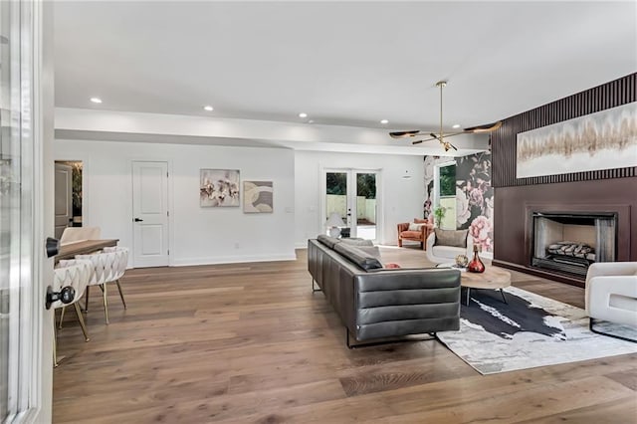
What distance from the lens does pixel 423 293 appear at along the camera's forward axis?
7.73ft

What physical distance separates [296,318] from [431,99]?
131 inches

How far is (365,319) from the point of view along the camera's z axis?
2.26 metres

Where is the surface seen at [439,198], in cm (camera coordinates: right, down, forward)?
(330, -37, 827)

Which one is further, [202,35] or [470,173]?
[470,173]

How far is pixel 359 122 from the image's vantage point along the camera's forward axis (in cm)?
529

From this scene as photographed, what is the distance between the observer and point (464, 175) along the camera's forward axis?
7.32 metres

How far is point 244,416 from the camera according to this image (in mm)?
1717

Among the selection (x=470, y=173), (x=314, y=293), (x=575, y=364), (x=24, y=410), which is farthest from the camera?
(x=470, y=173)

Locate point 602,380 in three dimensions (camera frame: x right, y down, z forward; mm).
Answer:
(1898, 1127, 2027)

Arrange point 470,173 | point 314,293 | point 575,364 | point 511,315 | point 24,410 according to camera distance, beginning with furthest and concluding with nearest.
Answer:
point 470,173 → point 314,293 → point 511,315 → point 575,364 → point 24,410

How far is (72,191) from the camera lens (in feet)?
21.2

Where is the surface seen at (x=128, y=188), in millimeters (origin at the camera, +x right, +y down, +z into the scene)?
(-3425, -423, 5484)

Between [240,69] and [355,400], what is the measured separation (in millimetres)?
3197

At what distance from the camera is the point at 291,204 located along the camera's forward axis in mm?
6293

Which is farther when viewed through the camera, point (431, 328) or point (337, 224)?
point (337, 224)

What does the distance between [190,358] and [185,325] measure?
671 millimetres

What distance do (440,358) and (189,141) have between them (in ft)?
16.6

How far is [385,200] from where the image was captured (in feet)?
27.8

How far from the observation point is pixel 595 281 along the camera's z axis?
8.86 feet

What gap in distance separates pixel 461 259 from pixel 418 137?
3.07 meters

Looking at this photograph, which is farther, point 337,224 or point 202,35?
point 337,224

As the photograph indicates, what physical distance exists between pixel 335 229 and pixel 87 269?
3726mm
